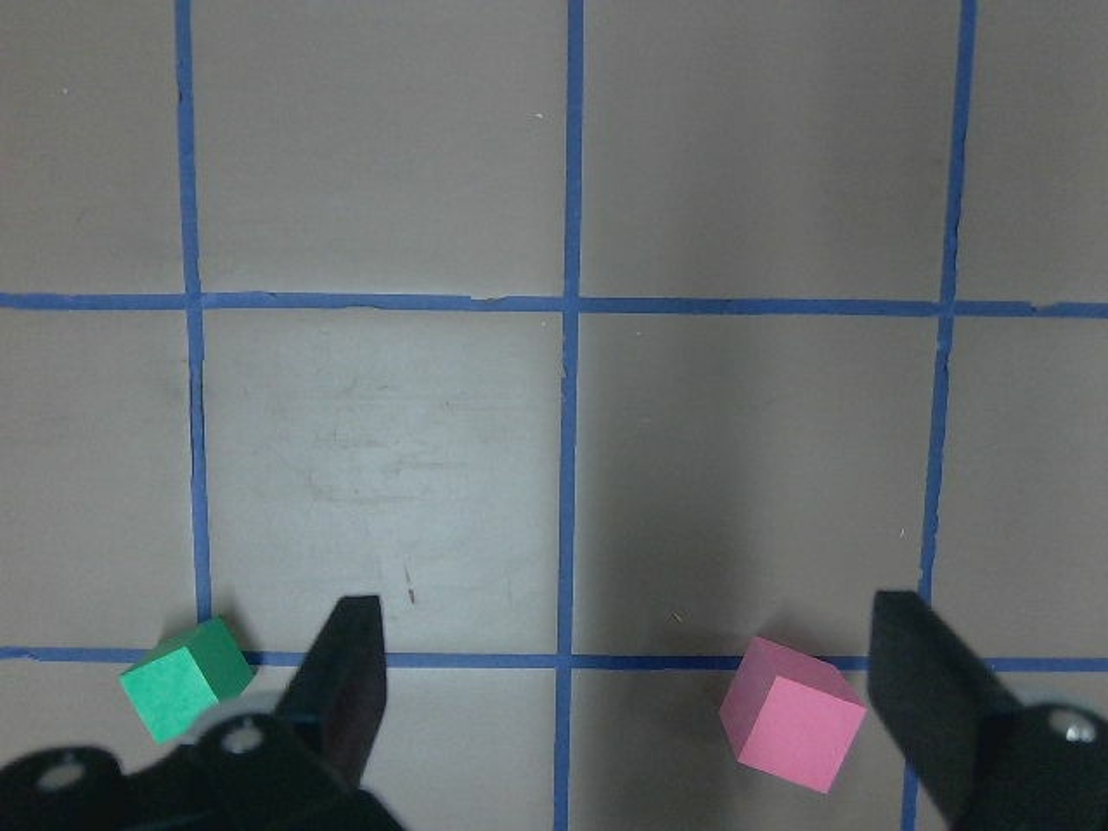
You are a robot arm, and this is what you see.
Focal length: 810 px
On the horizontal interval spanning the centers of the pink cube seen at (790, 710) and the green cube seen at (198, 667), which end, left or right, is the green cube seen at (198, 667) at? Left.
For someone standing across from the camera and looking straight back at it, is the pink cube seen at (790, 710) to the left or right of the green cube seen at (198, 667)? Left.
